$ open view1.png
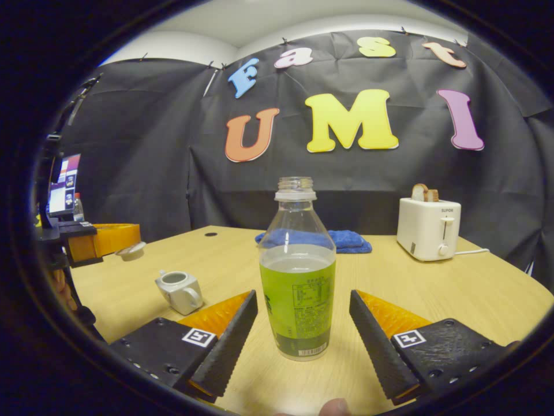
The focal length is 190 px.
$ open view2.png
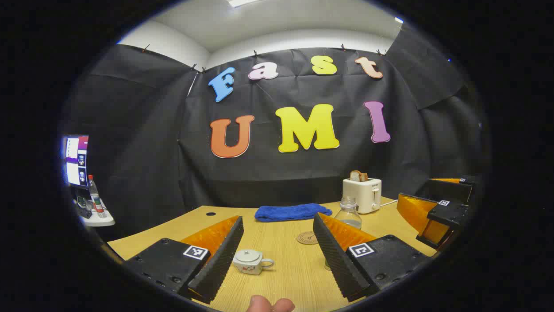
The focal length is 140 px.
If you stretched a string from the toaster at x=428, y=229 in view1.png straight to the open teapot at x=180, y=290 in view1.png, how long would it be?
I'd say 20.3 in.
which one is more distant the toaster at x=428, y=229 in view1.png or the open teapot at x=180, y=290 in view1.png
The toaster sits farther back.
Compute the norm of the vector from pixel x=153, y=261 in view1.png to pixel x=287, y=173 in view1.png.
It's about 24.4 in.
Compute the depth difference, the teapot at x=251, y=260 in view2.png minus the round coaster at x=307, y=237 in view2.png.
Something like -6.9 in.
